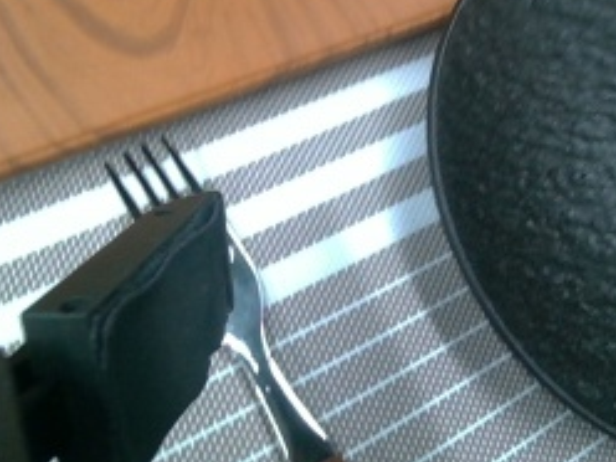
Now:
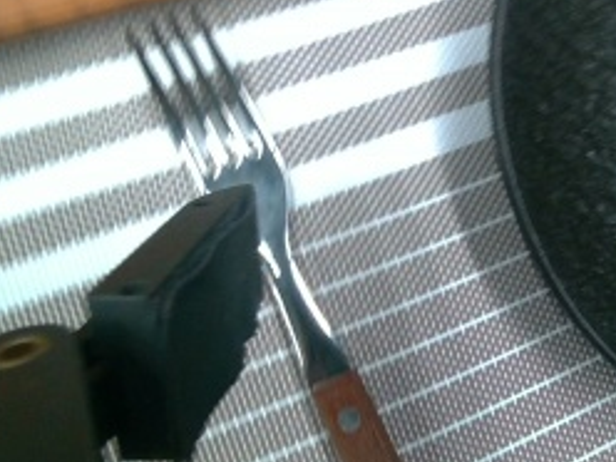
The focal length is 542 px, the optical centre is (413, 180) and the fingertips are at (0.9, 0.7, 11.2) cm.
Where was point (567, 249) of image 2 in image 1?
[520, 311]
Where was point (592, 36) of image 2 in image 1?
[515, 122]
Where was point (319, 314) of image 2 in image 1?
[299, 404]
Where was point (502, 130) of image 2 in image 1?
[448, 211]
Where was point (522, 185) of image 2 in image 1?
[471, 257]
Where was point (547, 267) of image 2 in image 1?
[504, 329]
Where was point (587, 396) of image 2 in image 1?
[563, 452]
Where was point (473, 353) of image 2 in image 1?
[450, 424]
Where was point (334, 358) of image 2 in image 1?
[317, 446]
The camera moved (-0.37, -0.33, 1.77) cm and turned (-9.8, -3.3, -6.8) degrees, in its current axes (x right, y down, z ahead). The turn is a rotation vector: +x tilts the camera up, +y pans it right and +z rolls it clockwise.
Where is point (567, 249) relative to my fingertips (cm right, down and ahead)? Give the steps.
Same point in image 1: (520, 311)
Lens distortion: small
With the camera's turn undone = (520, 311) rotated by (9.8, 3.3, 6.8) degrees = (539, 230)
Shift in x = 539 - 567 = -28 px
Pixels from centre = 539 - 413 = 126 px
Depth = (focal length * move right - pixels from centre * move ahead) / shift = (542 * (-0.37) - 126 * 1.77) / (-28) = (-200.54 - 223.02) / (-28) = -423.56 / (-28) = 15.1 cm
Right of the camera = (x - centre x) * depth / focal length = (567 - 413) * 15.1 / 542 = 4.3 cm
Down from the camera = (y - centre y) * depth / focal length = (249 - 180) * 15.1 / 542 = 1.9 cm
Offset = (right, down, depth) - fingertips = (4.3, 1.9, 15.1) - (0.9, 0.7, 11.2) = (3.4, 1.2, 3.9) cm
Between the fingers? no
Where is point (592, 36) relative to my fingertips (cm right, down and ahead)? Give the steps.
Same point in image 1: (515, 122)
Lens distortion: small
With the camera's turn undone = (515, 122) rotated by (9.8, 3.3, 6.8) degrees = (564, 39)
Shift in x = 564 - 592 = -28 px
Pixels from centre = 564 - 413 = 151 px
Depth = (focal length * move right - pixels from centre * move ahead) / shift = (542 * (-0.37) - 151 * 1.77) / (-28) = (-200.54 - 267.27) / (-28) = -467.81 / (-28) = 16.7 cm
Right of the camera = (x - centre x) * depth / focal length = (592 - 413) * 16.7 / 542 = 5.5 cm
Down from the camera = (y - centre y) * depth / focal length = (36 - 180) * 16.7 / 542 = -4.4 cm
Offset = (right, down, depth) - fingertips = (5.5, -4.4, 16.7) - (0.9, 0.7, 11.2) = (4.6, -5.1, 5.5) cm
Between the fingers? no
